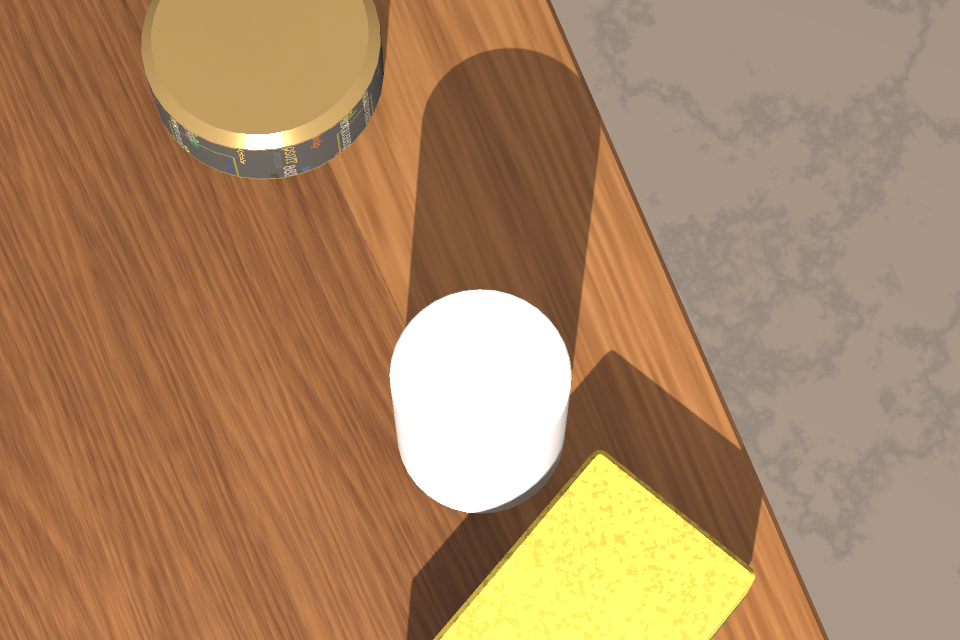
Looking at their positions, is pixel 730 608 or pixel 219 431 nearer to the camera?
pixel 730 608

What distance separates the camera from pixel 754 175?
1665mm

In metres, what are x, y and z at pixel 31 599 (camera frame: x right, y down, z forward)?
(-0.152, 0.095, 0.764)

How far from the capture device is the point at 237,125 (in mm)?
783

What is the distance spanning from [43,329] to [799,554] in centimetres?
87.8

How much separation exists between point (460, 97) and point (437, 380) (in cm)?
14.7

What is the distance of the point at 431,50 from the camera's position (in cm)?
83.1

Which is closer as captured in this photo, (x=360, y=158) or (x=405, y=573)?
(x=405, y=573)

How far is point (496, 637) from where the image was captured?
731 mm

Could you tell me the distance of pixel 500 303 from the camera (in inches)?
28.64

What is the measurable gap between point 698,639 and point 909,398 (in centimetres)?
91.1

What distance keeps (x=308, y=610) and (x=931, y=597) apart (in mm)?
886

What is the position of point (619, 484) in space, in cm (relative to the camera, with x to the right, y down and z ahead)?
(4.6, 5.5, 74.7)

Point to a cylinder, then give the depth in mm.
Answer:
(480,399), 717 mm

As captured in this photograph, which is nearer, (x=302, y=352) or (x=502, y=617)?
(x=502, y=617)

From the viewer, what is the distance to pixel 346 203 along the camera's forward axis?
2.662ft

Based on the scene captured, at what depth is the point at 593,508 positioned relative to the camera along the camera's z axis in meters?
0.74

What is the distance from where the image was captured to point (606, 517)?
29.27 inches
